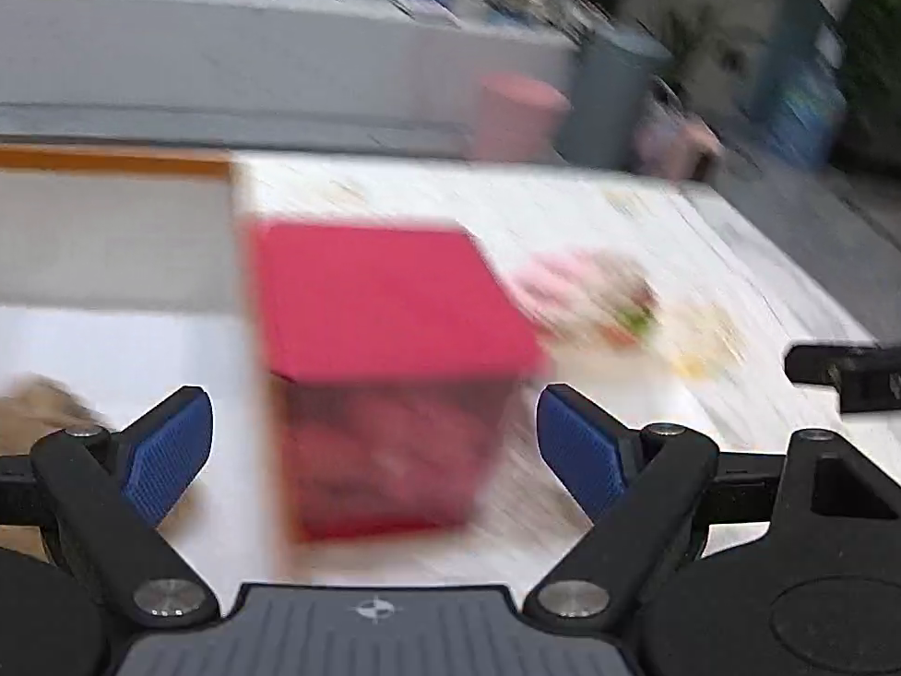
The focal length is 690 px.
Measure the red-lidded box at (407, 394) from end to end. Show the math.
Actual size: about 14.8 cm
Edge pixels: (389, 226), (423, 529)
Apparent size = sqrt((423 - 389)^2 + (529 - 226)^2) = 305 px
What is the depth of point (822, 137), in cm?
227.5
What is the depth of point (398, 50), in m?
1.758
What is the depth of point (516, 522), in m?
0.328
